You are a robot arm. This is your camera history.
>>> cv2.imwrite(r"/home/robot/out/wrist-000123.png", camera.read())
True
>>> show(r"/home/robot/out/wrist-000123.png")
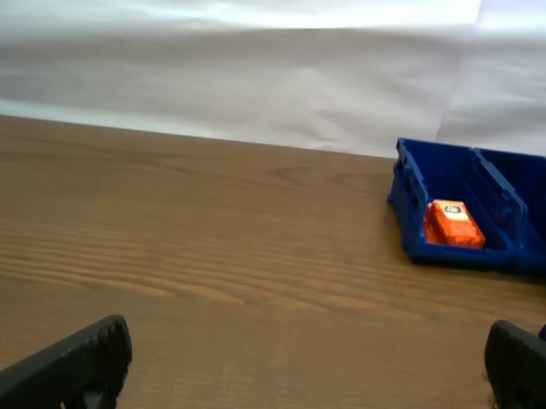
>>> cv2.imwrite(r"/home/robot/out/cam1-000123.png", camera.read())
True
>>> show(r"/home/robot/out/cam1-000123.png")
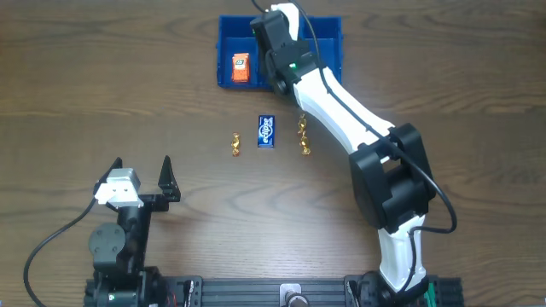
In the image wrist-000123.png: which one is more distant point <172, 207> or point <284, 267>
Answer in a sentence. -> In terms of distance to the camera, between point <172, 207> and point <284, 267> the larger belongs to point <172, 207>.
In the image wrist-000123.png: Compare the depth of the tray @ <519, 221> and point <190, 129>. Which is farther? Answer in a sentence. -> Comparing point <190, 129> and the tray @ <519, 221>, the more distant object is point <190, 129>.
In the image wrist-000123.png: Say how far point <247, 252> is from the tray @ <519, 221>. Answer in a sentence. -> In the real scene, point <247, 252> and the tray @ <519, 221> are separated by 269 millimetres, point to point.
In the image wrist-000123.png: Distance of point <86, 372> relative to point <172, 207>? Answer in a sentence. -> In the real scene, point <172, 207> and point <86, 372> are separated by 363 millimetres, point to point.
